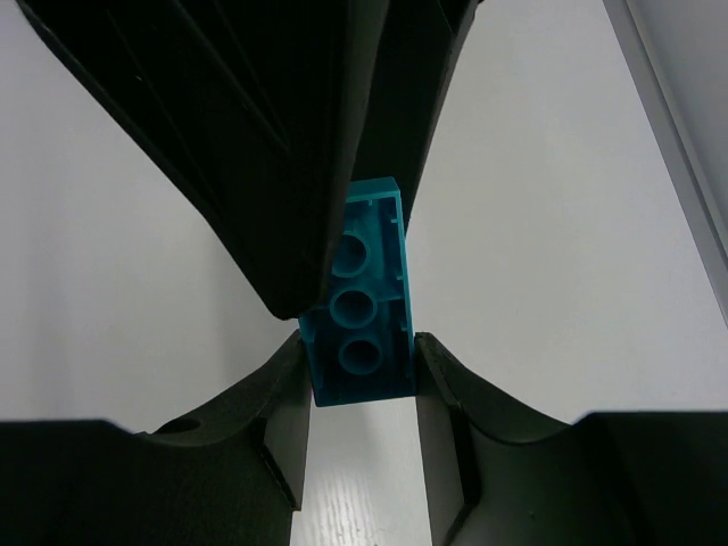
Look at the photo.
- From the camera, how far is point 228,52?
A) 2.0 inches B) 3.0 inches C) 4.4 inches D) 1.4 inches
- B
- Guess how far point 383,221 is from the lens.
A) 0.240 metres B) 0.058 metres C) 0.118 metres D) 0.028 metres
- C
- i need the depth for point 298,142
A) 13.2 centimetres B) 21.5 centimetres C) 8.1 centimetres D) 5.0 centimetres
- C
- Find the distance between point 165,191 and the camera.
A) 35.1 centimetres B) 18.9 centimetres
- A
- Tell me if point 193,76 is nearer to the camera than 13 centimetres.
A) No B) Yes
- B
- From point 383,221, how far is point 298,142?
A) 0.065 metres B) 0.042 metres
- B
